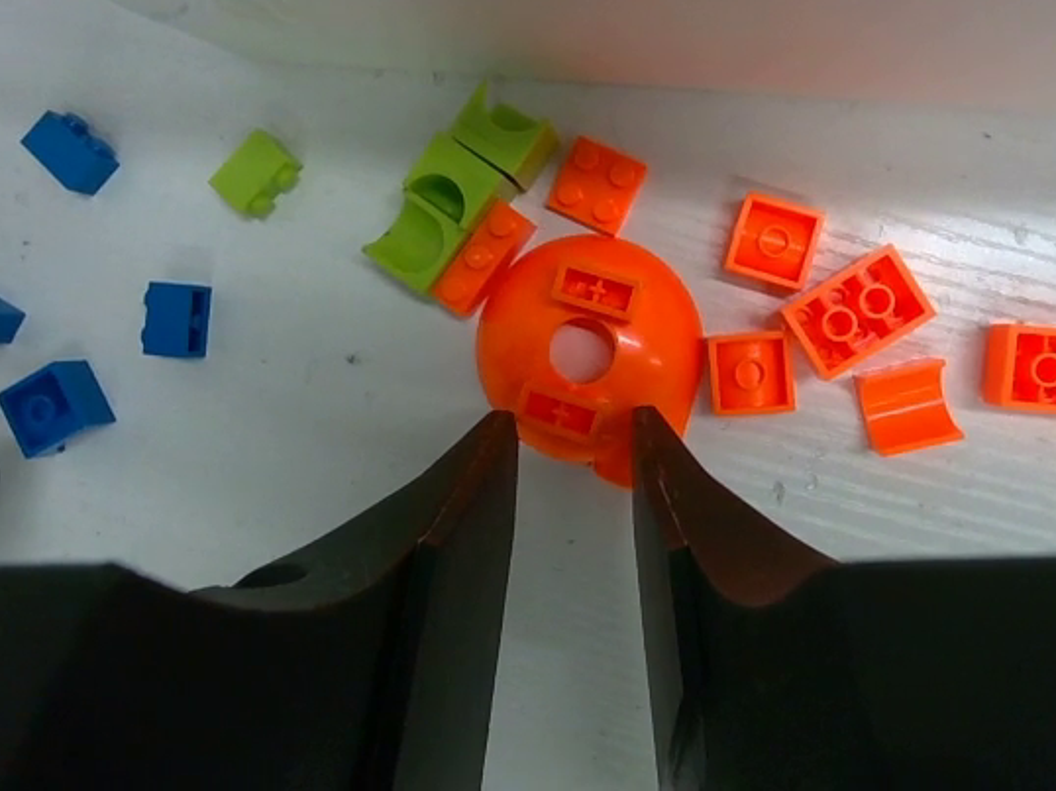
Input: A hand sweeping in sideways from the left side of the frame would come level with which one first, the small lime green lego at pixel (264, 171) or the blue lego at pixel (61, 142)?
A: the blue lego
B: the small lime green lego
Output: A: the blue lego
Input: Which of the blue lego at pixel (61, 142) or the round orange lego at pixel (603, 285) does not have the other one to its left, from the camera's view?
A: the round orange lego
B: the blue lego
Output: B: the blue lego
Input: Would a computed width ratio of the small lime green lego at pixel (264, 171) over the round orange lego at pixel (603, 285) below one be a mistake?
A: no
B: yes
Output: A: no
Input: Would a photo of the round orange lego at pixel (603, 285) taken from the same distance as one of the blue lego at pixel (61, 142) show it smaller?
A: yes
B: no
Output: B: no
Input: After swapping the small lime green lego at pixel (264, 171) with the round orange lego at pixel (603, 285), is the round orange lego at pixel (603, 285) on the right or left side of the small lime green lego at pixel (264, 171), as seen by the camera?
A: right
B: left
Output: B: left
